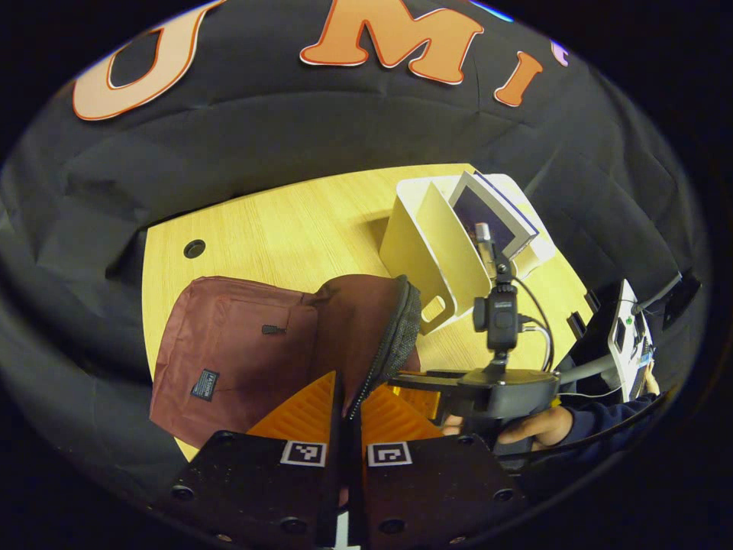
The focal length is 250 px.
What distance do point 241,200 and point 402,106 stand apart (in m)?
0.497

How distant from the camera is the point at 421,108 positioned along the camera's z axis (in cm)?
46.0

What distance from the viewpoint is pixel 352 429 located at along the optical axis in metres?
0.081

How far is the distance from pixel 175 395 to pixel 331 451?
0.997 feet

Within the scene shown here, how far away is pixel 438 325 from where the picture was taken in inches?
15.41

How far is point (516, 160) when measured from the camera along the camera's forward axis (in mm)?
877

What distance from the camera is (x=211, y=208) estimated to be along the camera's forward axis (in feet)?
1.778

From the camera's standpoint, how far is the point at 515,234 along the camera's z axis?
0.313 meters

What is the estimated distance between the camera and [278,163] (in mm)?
501

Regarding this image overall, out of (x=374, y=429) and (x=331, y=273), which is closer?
(x=374, y=429)

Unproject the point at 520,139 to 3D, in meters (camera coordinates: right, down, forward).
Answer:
(0.652, -0.626, 0.704)

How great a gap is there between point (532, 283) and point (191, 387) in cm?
80.6

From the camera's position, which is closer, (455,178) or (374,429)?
(374,429)

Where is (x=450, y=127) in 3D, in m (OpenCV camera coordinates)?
(0.261, -0.489, 0.565)

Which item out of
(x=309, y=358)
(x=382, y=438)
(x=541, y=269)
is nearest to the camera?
(x=382, y=438)

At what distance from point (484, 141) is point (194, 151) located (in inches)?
34.92

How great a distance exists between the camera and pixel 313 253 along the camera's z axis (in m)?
0.515

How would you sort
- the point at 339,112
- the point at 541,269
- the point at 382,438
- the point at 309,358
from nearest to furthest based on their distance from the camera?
the point at 382,438
the point at 309,358
the point at 339,112
the point at 541,269

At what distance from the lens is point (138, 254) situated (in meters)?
0.434

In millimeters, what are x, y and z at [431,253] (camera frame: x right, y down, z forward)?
(94, -34, 342)

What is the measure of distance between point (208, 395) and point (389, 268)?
0.422 m

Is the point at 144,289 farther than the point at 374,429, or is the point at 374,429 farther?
the point at 144,289

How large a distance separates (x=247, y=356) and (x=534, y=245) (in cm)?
57.1
